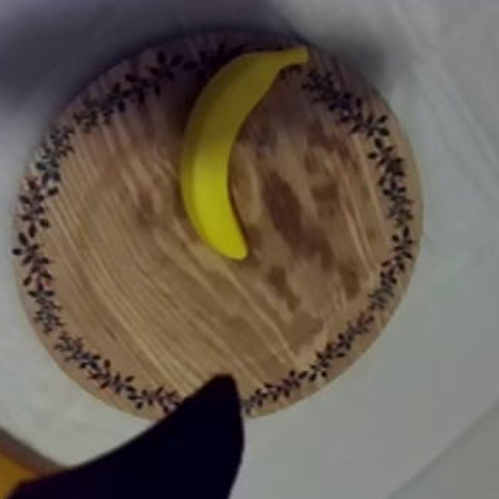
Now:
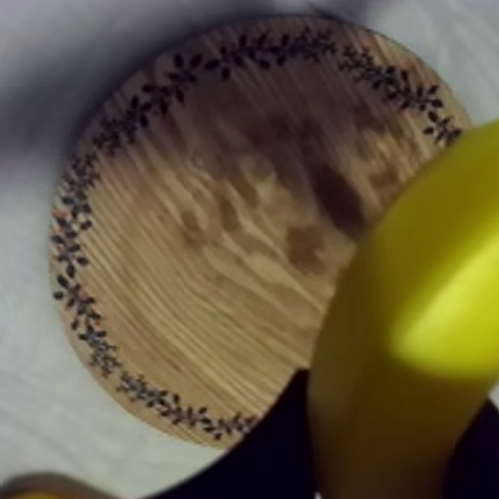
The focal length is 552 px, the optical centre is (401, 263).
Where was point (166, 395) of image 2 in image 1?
[98, 359]
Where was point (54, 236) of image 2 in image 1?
[22, 196]
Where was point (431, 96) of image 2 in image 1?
[380, 125]
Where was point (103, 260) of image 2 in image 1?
[63, 226]
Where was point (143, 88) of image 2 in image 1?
[126, 76]
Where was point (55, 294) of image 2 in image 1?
[14, 250]
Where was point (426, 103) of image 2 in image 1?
[374, 131]
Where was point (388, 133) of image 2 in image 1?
[335, 152]
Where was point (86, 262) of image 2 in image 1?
[47, 225]
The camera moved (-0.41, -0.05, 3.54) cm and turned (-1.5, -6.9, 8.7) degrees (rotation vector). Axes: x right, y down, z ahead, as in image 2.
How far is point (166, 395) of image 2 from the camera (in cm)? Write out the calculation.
Match in image 1: (98, 359)
Lens distortion: too large to triangulate
Depth ~ 34.1 cm
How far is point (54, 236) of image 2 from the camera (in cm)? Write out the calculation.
Match in image 1: (22, 196)
Lens distortion: too large to triangulate
Depth ~ 27.0 cm
